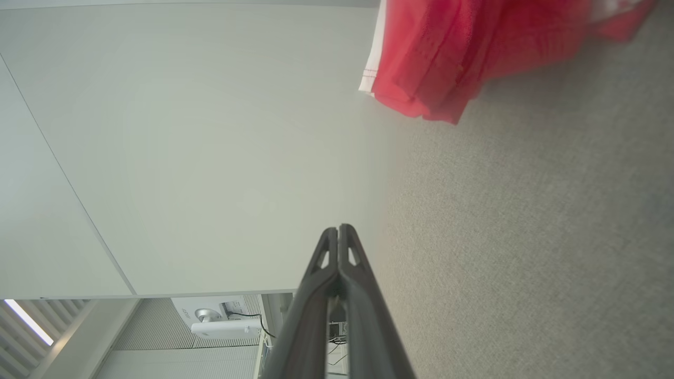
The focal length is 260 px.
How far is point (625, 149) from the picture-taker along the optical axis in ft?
0.31

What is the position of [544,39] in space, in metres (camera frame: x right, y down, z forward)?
(0.089, -0.073, 0.105)

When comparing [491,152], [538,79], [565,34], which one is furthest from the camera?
[491,152]

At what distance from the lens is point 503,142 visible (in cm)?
15.7

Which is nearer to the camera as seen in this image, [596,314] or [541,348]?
[596,314]

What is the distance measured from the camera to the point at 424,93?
10.1 centimetres

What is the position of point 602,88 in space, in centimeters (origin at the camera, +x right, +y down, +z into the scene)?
(11.1, -5.1, 10.1)

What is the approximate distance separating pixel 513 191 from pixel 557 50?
0.243 feet

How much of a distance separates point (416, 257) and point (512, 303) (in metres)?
0.13

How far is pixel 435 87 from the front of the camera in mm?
100

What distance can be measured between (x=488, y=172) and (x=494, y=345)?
11.7 centimetres

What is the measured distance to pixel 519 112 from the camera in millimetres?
143

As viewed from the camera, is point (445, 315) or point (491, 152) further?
point (445, 315)

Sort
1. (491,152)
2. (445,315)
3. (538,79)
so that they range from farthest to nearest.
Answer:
(445,315)
(491,152)
(538,79)

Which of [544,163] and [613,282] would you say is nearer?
[613,282]

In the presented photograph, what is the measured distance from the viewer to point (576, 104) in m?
0.11

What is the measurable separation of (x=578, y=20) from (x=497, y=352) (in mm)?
188

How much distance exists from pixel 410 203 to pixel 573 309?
194 millimetres

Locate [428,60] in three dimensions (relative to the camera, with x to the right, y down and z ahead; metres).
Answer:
(0.035, -0.056, 0.096)

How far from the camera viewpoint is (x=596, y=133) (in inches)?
4.15

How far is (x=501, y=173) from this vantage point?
159 millimetres

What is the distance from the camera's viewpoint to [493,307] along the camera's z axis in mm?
172

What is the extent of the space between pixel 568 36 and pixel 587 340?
13.8 centimetres
